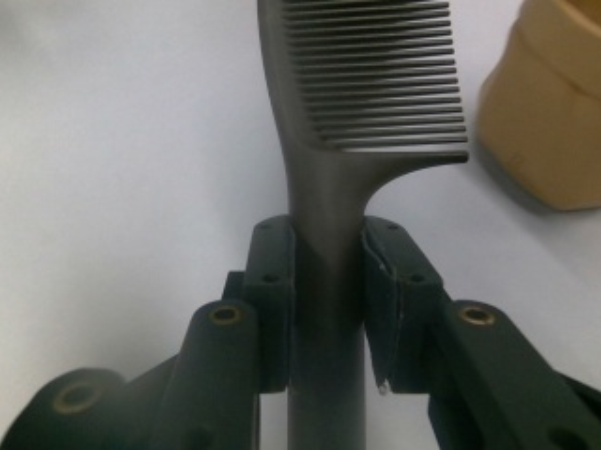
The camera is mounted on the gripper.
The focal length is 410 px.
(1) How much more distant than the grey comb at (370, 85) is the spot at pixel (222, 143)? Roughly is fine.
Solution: about 0.13m
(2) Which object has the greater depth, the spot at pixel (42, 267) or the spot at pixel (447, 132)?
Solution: the spot at pixel (42, 267)
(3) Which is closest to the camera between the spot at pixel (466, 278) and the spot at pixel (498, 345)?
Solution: the spot at pixel (498, 345)
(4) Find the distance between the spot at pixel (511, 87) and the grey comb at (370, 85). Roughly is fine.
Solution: about 0.12m
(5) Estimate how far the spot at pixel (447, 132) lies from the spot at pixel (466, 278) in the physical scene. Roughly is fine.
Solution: about 0.11m
